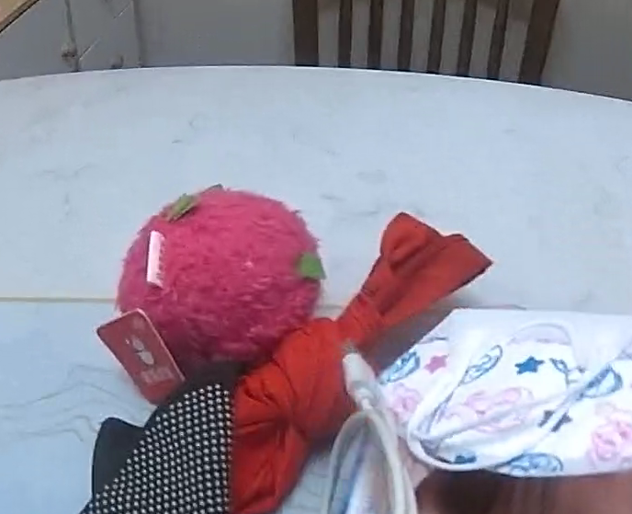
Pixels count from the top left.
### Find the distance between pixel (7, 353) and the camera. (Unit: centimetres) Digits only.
34

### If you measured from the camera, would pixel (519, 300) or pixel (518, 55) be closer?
pixel (519, 300)

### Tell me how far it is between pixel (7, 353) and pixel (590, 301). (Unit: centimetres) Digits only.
33

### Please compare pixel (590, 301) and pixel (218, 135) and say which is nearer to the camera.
pixel (590, 301)

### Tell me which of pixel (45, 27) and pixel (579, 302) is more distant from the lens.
pixel (45, 27)

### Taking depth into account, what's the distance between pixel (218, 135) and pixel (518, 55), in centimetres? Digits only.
77

